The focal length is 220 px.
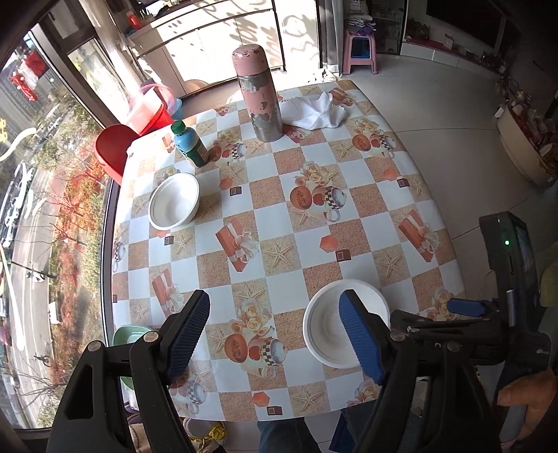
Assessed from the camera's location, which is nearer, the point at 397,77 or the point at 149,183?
the point at 149,183

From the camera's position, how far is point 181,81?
1.24m

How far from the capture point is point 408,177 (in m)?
0.37

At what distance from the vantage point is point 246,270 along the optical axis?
364 millimetres

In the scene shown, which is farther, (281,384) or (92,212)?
(92,212)

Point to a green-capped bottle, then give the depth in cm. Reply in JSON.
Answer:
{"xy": [189, 146], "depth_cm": 39.0}

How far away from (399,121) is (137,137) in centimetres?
160.5

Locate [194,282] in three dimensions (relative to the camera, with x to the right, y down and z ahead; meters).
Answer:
(-0.146, 0.082, 0.369)

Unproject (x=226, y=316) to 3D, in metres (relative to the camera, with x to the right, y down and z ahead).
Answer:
(-0.082, 0.134, 0.341)

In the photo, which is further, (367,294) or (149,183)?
(149,183)

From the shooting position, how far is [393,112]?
113.0 centimetres

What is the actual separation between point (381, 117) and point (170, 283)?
616 millimetres

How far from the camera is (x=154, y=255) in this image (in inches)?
15.80

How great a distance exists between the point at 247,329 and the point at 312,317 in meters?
0.12

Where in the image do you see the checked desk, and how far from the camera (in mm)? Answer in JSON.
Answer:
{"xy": [314, 167], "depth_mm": 413}

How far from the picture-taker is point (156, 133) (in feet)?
1.75

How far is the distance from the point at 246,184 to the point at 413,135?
1.27 metres

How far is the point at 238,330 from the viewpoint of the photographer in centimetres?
33.1

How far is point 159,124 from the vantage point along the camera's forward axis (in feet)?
3.30
